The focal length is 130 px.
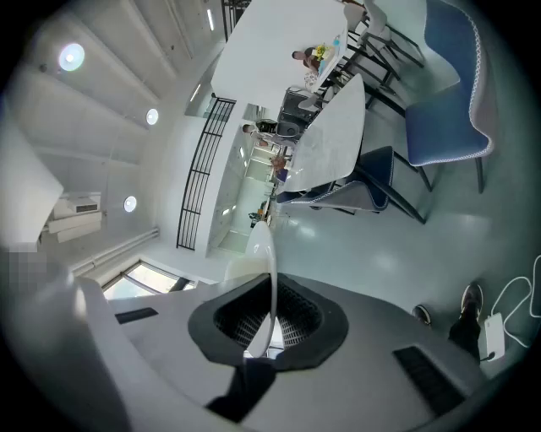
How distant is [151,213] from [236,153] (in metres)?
4.194

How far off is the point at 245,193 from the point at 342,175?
23.450 feet

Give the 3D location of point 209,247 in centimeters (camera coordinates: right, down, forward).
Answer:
(-253.0, 147.7, 480.7)

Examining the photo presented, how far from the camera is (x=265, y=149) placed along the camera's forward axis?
7.050 m

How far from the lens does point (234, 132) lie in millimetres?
4117

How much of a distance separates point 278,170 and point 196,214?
13.752 feet

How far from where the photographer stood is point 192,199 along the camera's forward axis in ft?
14.061

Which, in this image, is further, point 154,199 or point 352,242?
point 154,199

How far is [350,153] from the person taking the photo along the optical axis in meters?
0.425

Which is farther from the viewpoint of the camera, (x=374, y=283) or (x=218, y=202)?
(x=218, y=202)

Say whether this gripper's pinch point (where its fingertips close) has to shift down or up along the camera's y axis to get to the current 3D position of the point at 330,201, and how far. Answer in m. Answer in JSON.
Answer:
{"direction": "up", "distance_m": 0.094}

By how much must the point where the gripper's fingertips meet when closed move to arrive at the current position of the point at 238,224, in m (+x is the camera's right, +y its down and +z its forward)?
(-1.948, 0.754, 7.379)

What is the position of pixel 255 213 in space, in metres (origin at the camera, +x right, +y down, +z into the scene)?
(-0.951, 0.101, 7.624)

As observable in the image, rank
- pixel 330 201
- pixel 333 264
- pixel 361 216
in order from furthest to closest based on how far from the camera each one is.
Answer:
1. pixel 333 264
2. pixel 361 216
3. pixel 330 201

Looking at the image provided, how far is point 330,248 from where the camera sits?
4.908 feet

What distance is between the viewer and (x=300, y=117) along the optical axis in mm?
3214

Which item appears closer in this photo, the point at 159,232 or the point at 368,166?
the point at 368,166

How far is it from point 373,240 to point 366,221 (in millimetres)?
200

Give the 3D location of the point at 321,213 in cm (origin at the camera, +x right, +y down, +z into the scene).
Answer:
(77.6, 4.0, 191.6)

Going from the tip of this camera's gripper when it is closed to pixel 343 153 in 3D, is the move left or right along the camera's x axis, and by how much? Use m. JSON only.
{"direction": "right", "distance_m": 0.309}

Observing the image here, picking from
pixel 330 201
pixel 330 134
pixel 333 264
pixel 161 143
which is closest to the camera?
pixel 330 201

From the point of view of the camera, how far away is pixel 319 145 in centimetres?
73.4

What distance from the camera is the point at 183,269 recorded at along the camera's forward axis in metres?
3.517

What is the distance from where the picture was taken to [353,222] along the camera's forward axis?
48.39 inches

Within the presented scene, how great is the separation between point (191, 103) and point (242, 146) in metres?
2.928

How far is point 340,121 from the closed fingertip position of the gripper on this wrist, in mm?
754

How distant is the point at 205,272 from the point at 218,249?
1534 millimetres
